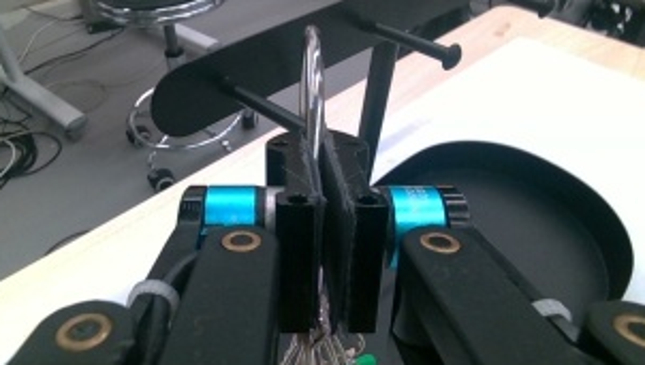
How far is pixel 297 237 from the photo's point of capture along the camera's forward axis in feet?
0.276

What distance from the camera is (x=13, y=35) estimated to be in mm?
1753

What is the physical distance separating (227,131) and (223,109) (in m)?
1.242

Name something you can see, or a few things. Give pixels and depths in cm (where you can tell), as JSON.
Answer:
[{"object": "rack peg", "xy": [263, 107], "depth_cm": 13.5}, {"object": "key ring", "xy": [310, 88]}]

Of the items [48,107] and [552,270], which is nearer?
[552,270]

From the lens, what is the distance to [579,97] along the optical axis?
47.7 centimetres

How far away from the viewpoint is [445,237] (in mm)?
78

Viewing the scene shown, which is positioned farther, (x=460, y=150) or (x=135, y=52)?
(x=135, y=52)

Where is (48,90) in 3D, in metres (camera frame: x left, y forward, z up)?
(0.870, 1.363, 0.291)

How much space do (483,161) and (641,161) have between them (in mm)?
144

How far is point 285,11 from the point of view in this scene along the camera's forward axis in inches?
77.63

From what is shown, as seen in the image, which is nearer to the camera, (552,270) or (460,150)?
(552,270)

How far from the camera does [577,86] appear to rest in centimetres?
49.1

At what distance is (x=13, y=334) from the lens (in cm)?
27.3

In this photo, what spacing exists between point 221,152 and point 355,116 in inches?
35.73

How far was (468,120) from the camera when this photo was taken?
1.458ft

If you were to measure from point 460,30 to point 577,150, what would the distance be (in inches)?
9.95

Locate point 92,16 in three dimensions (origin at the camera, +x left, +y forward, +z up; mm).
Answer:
(964, 1817, 701)
